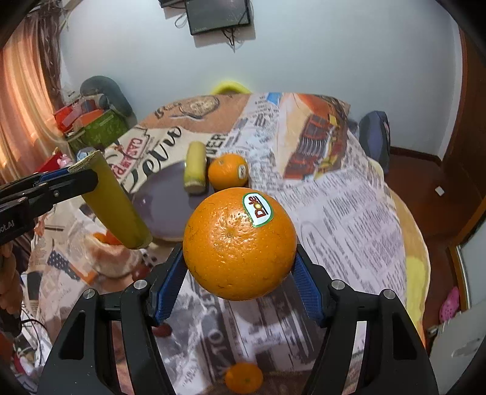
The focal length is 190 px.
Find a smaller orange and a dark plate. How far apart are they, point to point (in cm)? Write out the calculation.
Smaller orange: pixel (228, 171), depth ≈ 26.9 cm
Dark plate: pixel (165, 207), depth ≈ 29.0 cm
Difference across the image ≈ 11.6 cm
Depth difference = 29.0 − 26.9 = 2.1 cm
Distance = √(difference across the image² + depth difference²) = √(11.6² + 2.1²) = 11.8 cm
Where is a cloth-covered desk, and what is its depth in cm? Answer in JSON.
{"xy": [349, 194], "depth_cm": 25.7}
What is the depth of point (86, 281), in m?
0.195
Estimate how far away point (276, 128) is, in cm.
40.6
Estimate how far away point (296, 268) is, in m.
0.096
